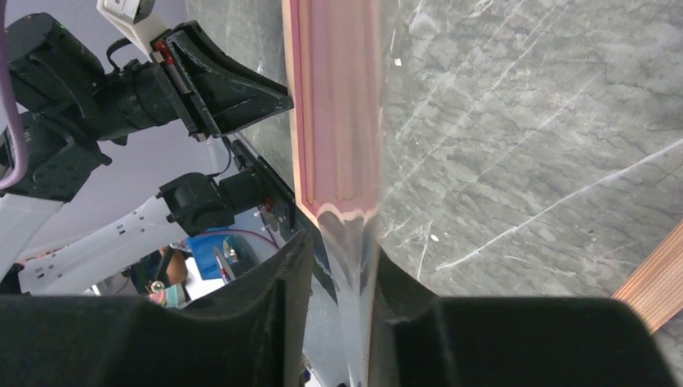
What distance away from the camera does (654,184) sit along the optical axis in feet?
0.51

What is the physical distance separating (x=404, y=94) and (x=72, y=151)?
0.32 metres

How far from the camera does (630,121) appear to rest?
154 mm

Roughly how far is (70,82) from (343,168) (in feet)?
0.84

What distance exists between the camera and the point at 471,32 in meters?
0.20

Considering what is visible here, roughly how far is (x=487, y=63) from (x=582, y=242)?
0.11 meters

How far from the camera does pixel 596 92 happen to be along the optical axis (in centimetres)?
16.1

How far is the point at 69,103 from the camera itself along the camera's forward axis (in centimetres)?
32.5

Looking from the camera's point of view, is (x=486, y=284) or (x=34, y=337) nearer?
(x=34, y=337)

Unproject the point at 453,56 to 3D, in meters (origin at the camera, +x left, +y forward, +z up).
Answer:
(-0.069, 0.216, 0.084)

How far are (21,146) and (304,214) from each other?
1.023 feet

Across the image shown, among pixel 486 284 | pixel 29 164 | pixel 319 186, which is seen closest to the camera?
pixel 486 284

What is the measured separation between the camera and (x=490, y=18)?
188 mm

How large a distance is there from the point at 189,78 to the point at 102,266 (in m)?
0.31

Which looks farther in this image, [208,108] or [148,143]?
[148,143]

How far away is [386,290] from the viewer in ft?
0.27

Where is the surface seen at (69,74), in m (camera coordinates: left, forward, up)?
(0.234, 0.305, 0.103)

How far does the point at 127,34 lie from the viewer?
0.970 ft

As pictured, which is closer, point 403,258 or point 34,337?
point 34,337

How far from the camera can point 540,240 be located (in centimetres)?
21.4

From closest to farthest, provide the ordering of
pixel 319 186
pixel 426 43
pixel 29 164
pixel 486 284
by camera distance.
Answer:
pixel 426 43 → pixel 486 284 → pixel 29 164 → pixel 319 186

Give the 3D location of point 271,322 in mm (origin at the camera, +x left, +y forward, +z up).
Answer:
(15, 74, -27)

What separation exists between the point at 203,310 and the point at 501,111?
19.4cm
